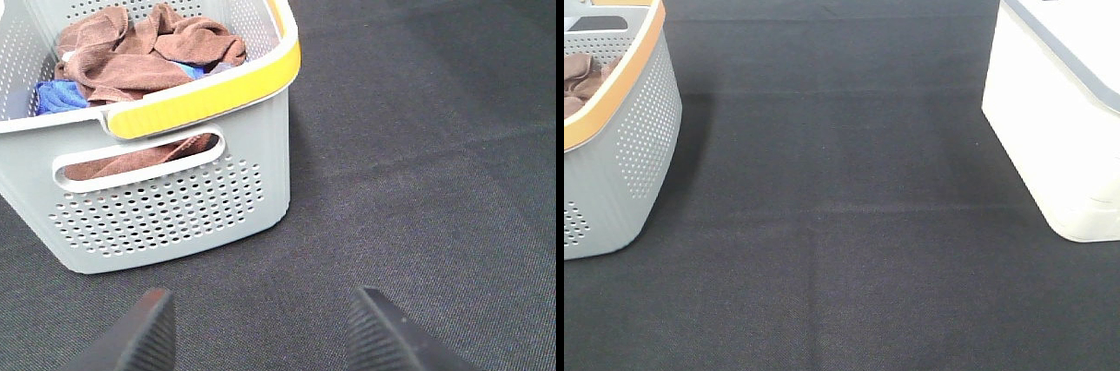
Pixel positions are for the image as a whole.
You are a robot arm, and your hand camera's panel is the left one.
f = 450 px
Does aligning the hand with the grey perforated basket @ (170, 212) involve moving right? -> no
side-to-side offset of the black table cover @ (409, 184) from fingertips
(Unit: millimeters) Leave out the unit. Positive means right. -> 159
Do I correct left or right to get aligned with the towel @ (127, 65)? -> left
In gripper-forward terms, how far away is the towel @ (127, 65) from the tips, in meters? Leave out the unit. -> 0.388
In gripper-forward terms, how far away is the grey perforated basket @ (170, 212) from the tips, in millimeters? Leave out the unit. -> 248
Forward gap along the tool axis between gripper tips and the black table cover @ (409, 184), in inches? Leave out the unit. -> 13.4
